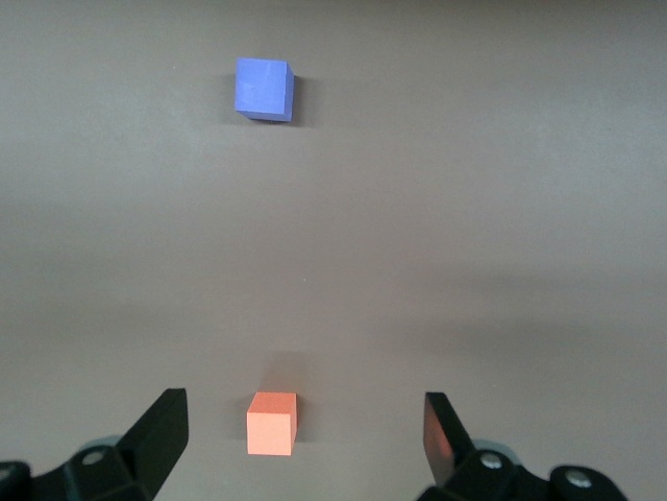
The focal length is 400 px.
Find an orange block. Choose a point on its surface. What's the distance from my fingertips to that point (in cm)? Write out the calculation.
Where the fingertips would meet: pixel (309, 399), depth ≈ 16.4 cm
Orange block: pixel (272, 423), depth ≈ 54.1 cm
Ahead = object depth − fingertip depth = 54.1 − 16.4 = 37.7 cm
Right of the fingertips ≈ -7.5 cm
Down from the fingertips ≈ 17.0 cm
Distance = √(ahead² + right² + down²) = √(37.7² + (-7.5)² + 17.0²) = 42.0 cm
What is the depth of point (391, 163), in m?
0.538
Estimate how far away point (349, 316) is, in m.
0.575
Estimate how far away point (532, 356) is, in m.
0.576
